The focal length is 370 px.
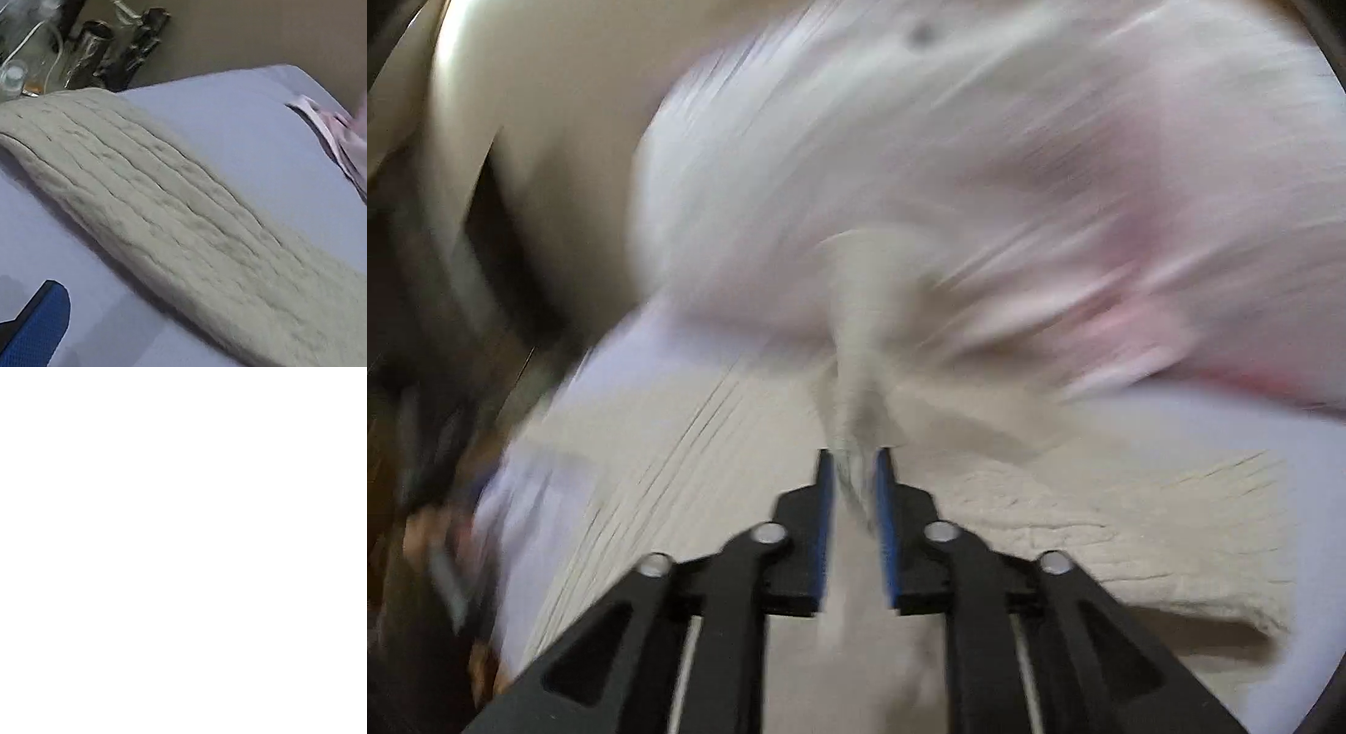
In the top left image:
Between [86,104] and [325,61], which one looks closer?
[86,104]

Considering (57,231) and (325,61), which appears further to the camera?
(325,61)

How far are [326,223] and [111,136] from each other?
0.589 feet

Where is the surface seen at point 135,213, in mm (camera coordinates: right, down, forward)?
(-22, 14, 165)

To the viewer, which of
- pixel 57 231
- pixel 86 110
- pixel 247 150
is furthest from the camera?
pixel 247 150

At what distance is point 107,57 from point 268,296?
682 mm

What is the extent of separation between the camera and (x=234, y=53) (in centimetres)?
63.4

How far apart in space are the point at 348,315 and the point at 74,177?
18.8 centimetres

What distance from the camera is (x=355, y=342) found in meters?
0.199

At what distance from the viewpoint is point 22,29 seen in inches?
24.27

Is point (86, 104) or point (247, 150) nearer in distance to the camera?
point (86, 104)

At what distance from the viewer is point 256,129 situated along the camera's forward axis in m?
0.303

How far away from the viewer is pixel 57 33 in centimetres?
63.2

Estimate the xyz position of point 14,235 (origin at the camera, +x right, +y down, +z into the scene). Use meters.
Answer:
(-0.070, 0.021, 0.139)

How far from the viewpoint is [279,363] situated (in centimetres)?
15.9

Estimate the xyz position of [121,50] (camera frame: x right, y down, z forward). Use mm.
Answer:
(-137, -284, 747)

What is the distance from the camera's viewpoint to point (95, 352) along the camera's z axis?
0.127 metres

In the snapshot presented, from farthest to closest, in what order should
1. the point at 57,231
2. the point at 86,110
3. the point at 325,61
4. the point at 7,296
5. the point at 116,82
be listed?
the point at 116,82 → the point at 325,61 → the point at 86,110 → the point at 57,231 → the point at 7,296

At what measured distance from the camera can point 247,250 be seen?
196 mm

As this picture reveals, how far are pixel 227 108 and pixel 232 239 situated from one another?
14.0cm

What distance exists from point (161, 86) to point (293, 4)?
1.322ft

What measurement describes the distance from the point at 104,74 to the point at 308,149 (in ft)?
1.806

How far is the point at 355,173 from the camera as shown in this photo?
1.156 ft
